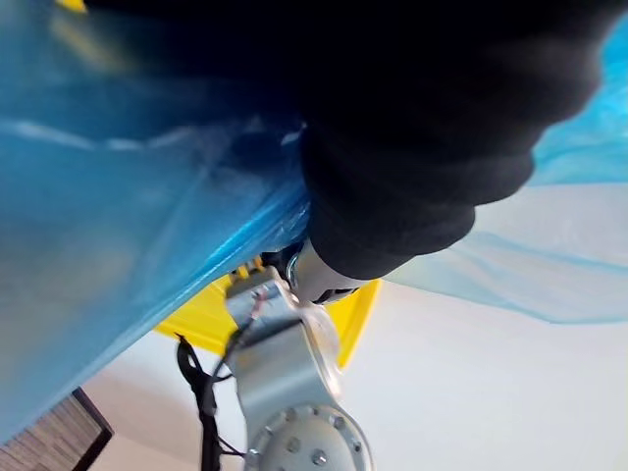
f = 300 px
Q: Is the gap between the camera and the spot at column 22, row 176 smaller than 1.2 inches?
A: No
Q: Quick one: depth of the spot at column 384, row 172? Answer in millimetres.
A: 80
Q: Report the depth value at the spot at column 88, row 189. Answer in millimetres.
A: 82
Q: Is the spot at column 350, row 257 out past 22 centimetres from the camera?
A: No
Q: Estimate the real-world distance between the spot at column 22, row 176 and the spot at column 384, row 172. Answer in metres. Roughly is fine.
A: 0.09
